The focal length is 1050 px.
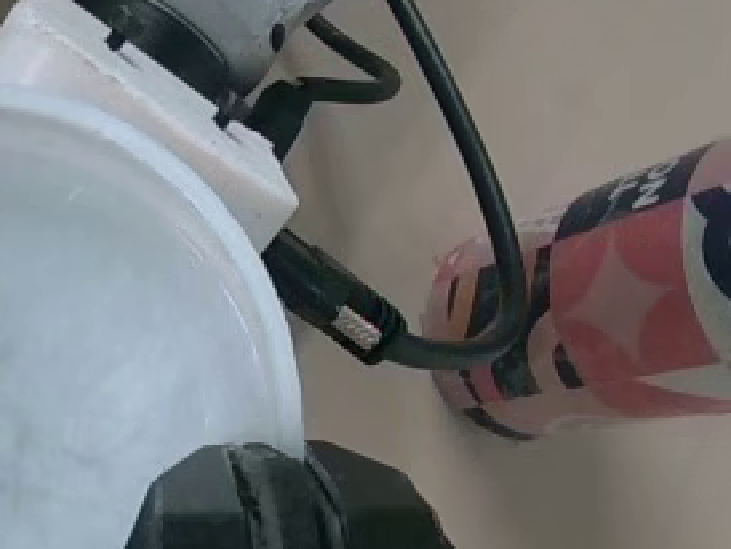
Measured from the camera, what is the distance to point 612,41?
0.374 meters

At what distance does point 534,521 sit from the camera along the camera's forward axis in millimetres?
317

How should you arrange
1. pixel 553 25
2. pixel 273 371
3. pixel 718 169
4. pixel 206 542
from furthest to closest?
1. pixel 553 25
2. pixel 718 169
3. pixel 273 371
4. pixel 206 542

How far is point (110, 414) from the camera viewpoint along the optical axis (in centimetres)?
10.8

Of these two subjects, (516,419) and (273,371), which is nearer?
(273,371)

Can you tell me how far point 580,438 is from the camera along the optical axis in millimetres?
333

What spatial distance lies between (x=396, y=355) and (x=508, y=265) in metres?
0.043

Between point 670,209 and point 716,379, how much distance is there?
0.040 meters

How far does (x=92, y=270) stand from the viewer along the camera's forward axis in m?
0.108

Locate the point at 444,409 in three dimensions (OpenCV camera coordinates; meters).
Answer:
(0.022, 0.039, 0.305)

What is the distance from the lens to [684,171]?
0.848ft

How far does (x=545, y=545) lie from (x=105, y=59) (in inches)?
8.48

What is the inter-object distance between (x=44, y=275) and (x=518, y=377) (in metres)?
0.199

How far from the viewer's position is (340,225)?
0.293 m

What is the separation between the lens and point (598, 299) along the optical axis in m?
0.264

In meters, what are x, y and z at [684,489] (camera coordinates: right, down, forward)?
(0.103, 0.071, 0.358)

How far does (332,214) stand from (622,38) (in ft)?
0.466

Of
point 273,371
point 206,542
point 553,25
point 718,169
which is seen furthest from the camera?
point 553,25

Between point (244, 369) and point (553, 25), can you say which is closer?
point (244, 369)

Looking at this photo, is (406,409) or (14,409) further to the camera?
(406,409)

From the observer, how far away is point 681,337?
0.250 metres

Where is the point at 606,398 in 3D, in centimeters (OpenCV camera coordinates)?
(6.0, 3.2, 27.5)
